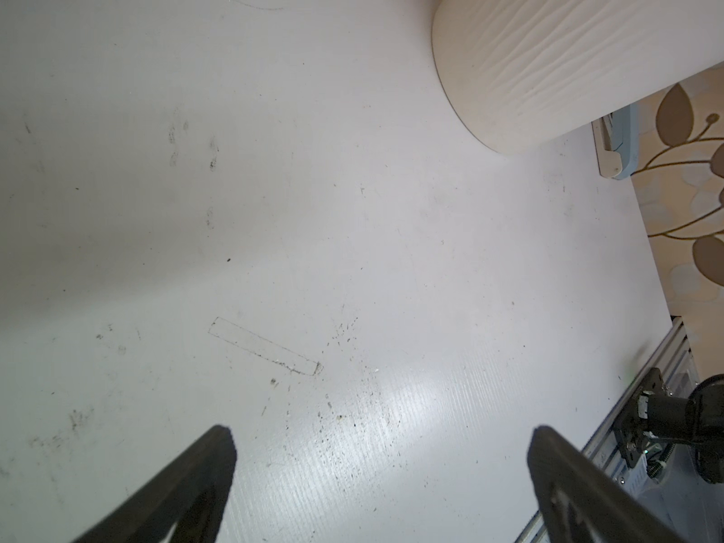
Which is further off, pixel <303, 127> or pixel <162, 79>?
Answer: pixel <303, 127>
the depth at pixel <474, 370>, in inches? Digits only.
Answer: 13.0
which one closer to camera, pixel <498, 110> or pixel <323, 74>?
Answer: pixel <323, 74>
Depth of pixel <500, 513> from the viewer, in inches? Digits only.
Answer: 12.6
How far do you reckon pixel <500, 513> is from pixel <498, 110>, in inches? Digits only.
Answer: 16.6
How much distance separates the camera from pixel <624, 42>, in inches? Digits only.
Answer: 9.3
